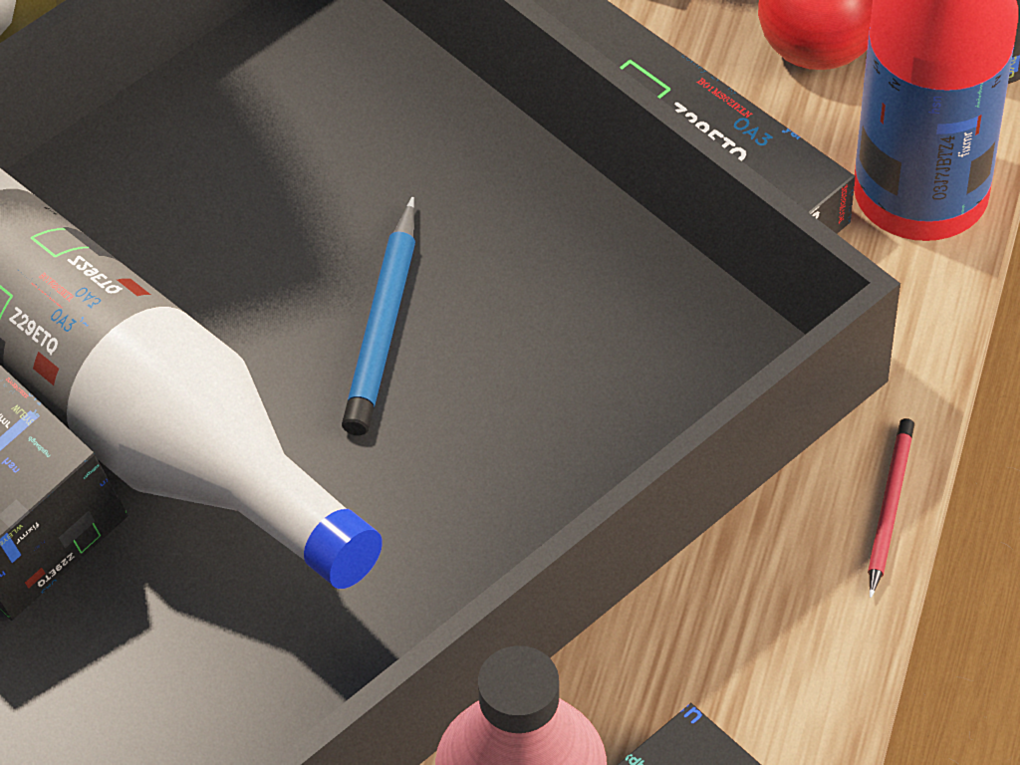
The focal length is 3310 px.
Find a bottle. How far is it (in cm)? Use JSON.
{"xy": [154, 389], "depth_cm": 144.2}
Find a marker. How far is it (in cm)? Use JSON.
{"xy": [380, 326], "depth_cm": 155.9}
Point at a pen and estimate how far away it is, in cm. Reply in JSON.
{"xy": [890, 503], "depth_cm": 150.5}
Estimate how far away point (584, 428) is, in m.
1.538
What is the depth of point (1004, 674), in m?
2.203
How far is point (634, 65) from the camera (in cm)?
162.6
